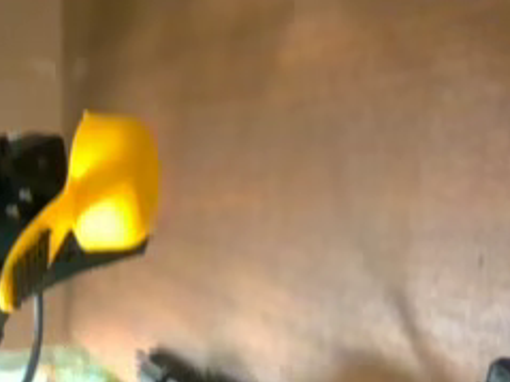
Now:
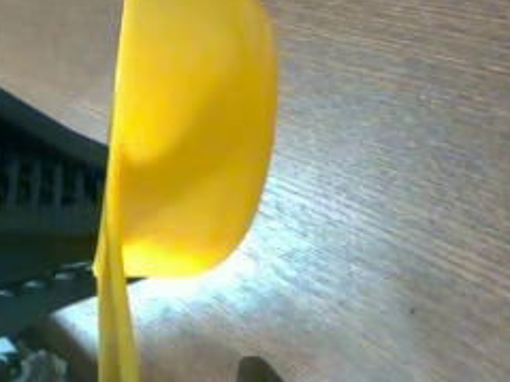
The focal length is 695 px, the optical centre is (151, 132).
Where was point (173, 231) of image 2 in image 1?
moved
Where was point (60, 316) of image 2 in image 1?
out of view
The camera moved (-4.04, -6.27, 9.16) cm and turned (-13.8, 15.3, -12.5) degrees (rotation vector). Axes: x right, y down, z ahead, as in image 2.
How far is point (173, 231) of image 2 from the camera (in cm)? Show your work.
Same point in image 1: it moved, so can't triangulate
Depth by eye ~ 12.7 cm
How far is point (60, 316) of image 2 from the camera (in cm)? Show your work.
Same point in image 1: out of view, so can't triangulate
Depth by eye ~ 43.4 cm
